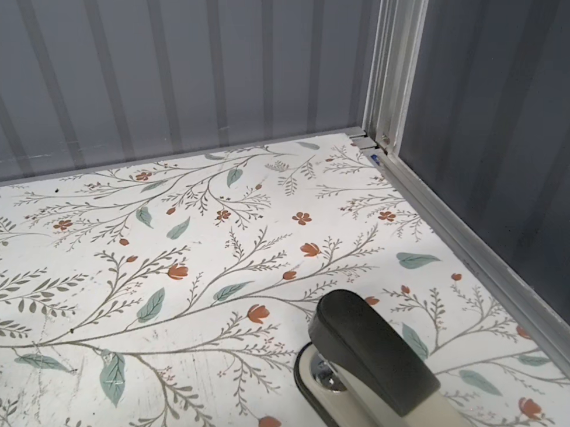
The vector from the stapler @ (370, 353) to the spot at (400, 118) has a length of 381 mm.
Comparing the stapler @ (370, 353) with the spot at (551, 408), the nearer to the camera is the stapler @ (370, 353).
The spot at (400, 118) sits 505 mm from the camera.
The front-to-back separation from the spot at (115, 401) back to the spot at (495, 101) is 148 mm.
